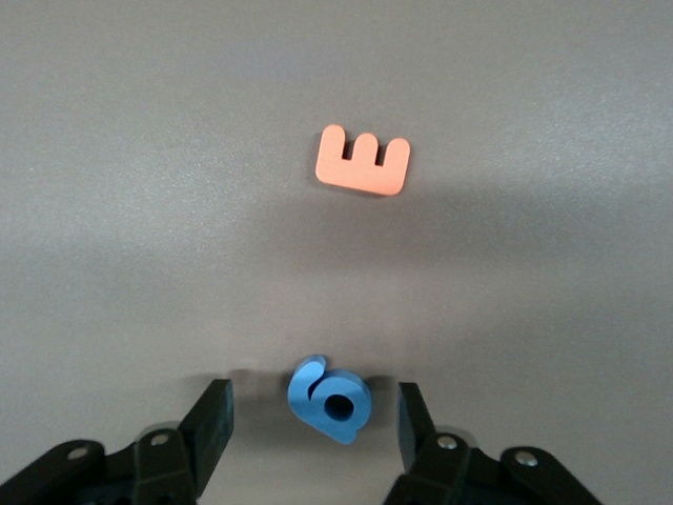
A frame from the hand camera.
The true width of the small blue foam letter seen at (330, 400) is 3.3 centimeters.
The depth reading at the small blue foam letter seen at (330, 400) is 16.1 centimeters.
